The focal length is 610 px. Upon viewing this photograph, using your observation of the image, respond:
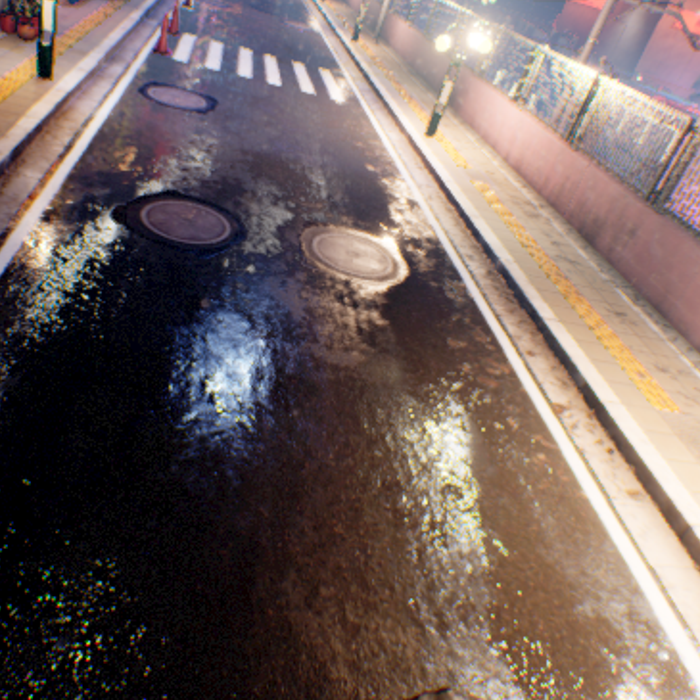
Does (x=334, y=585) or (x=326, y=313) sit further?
(x=326, y=313)

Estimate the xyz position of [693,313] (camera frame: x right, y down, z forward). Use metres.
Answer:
(4.11, -0.50, 7.73)

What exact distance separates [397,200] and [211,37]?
9914mm

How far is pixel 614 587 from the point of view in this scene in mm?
4636

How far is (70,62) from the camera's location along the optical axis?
32.2 feet

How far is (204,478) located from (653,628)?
312cm

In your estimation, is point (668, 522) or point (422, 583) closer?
point (422, 583)

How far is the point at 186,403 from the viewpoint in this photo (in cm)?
468

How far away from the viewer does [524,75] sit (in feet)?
40.0

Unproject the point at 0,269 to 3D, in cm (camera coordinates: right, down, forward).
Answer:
(-313, -73, 522)

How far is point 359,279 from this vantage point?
7.11 metres

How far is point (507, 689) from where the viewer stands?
378 cm

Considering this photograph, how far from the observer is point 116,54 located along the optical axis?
460 inches

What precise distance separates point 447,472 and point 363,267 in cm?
312

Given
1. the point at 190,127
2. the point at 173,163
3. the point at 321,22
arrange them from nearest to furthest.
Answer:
the point at 173,163 < the point at 190,127 < the point at 321,22

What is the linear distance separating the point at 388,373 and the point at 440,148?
7.75 metres

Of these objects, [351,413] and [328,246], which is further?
[328,246]

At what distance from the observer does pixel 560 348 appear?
22.4 ft

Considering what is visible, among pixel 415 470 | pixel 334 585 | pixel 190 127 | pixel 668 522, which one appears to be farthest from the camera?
pixel 190 127

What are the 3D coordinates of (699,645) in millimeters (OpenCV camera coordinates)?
(2256, 1883, 4482)

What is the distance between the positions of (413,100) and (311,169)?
6.98m

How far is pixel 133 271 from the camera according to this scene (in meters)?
5.83

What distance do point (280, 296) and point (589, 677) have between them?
3.98 m
